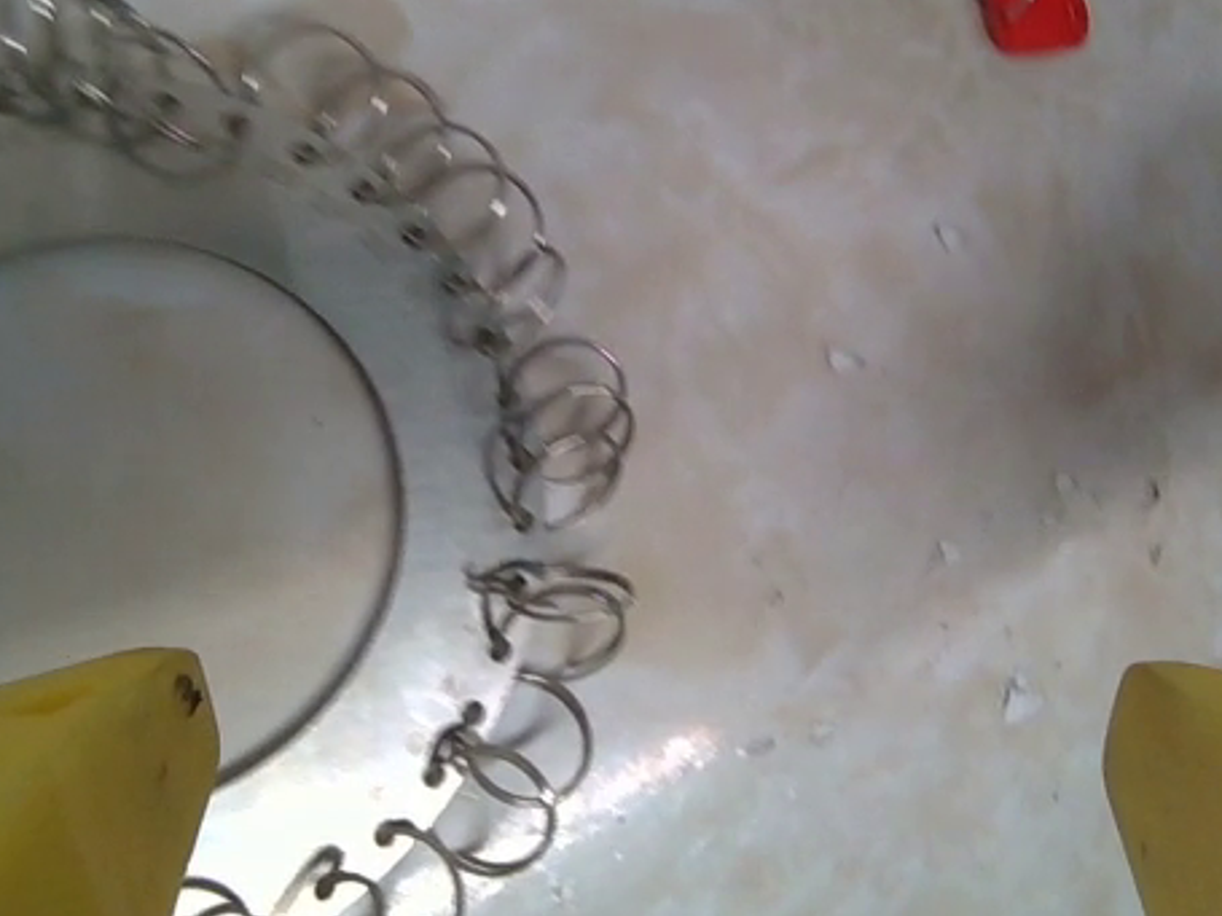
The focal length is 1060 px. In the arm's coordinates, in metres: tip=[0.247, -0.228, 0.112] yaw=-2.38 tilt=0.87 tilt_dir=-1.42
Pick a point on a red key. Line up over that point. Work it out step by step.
Red key: pixel (1032, 12)
Going straight down, the gripper lands at: (323, 637)
Offset right in the picture ≈ 0.179 m
Offset up in the picture ≈ 0.162 m
Picture right, in the arm's axes = (cos(yaw), sin(yaw)) = (cos(-2.38), sin(-2.38)) = (-0.724, -0.690)
Picture up, in the arm's axes = (-sin(yaw), cos(yaw)) = (0.690, -0.724)
Move = offset right × picture right + offset up × picture up = 0.179 × (-0.724, -0.690) + 0.162 × (0.690, -0.724) = (-0.018, -0.241) m
New position = tip + move = (0.247, -0.228) + (-0.018, -0.241) = (0.229, -0.469) m
Distance to move = √((-0.018)² + (-0.241)²) = 0.242 m
Lined up already (within 0.02 m)? 0.242 ≥ 0.02, so no
